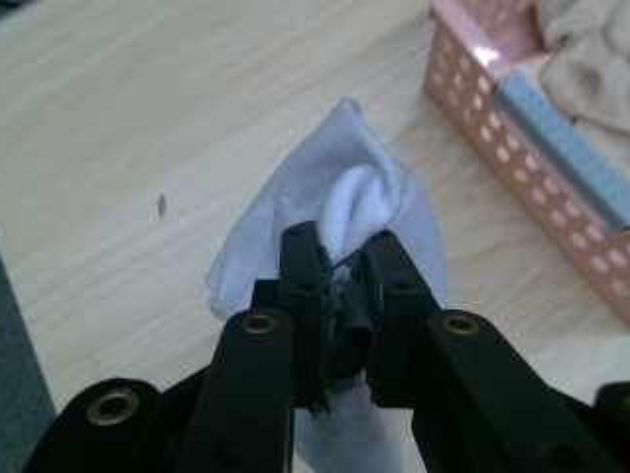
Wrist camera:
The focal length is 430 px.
I wonder if point x=400, y=24 is further away from the camera than point x=321, y=302. Write 1 for yes and 0 for no.
=> 1
Along the viewing direction, how far away is point x=85, y=140?
=> About 295 mm
need distance point x=85, y=140 to point x=321, y=302
=> About 282 mm
So how far away from us is point x=252, y=103 in this picture?
=> About 293 mm
Tell me the distance from the viewpoint to point x=178, y=257.
=> About 266 mm
